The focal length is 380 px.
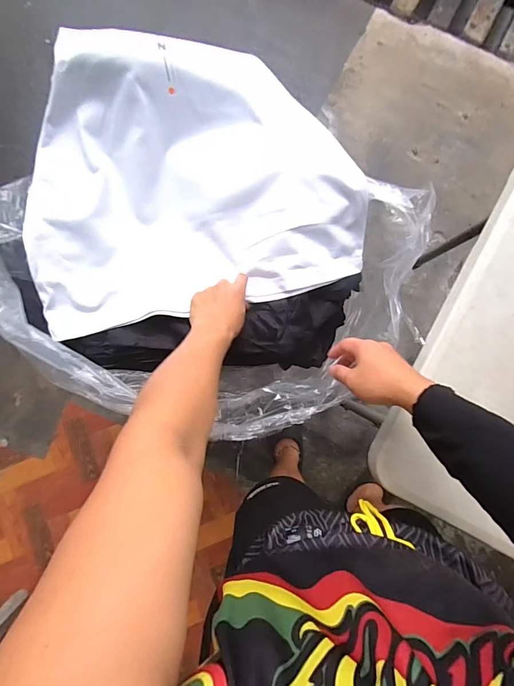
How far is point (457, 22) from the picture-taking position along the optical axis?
1.445 m

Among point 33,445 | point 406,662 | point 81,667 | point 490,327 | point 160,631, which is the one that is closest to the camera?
point 81,667

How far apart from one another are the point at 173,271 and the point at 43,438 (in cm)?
98.5

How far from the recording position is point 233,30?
1413 millimetres

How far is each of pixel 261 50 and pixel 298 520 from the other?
1.652 meters

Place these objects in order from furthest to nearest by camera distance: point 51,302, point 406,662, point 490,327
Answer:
point 51,302, point 490,327, point 406,662

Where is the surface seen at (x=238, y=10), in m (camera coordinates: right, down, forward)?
(-0.068, -1.213, 1.375)

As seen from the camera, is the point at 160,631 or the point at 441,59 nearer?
the point at 160,631

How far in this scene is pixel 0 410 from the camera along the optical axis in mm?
1370

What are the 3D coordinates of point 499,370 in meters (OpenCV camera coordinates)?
(0.347, 0.040, 0.539)

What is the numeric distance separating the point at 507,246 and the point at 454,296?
4.02 inches

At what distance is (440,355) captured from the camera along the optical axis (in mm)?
540

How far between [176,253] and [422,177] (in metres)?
1.084

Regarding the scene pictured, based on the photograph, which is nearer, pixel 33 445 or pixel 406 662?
pixel 406 662

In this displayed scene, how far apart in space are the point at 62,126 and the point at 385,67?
1289 millimetres

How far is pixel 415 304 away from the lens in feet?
4.464

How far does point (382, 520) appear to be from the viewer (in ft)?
1.642

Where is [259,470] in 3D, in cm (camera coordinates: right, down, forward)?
(0.7, 46.0, 135.5)

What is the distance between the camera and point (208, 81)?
59.8 centimetres

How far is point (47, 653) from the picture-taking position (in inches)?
6.64

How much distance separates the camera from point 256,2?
1.359 meters

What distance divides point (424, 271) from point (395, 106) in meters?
0.621

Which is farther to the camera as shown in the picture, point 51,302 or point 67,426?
point 67,426
